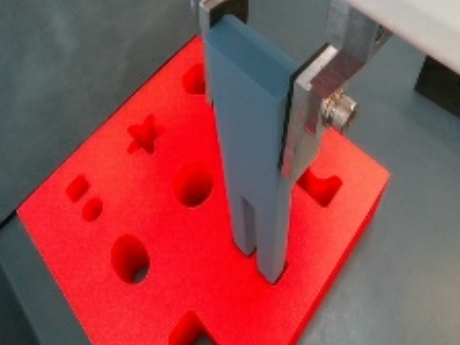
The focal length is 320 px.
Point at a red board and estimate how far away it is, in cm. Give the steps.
Pixel: (144, 192)
Edges: (63, 166), (303, 328)
Size in pixels = √((303 − 63)² + (328 − 166)²) = 290 px
True size ≈ 23.5 cm
Depth = focal length × true size ÷ size in pixels = 320 × 23.5 ÷ 290 = 25.9 cm
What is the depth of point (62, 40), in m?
0.345
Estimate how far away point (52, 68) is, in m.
0.343
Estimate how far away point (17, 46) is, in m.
0.326
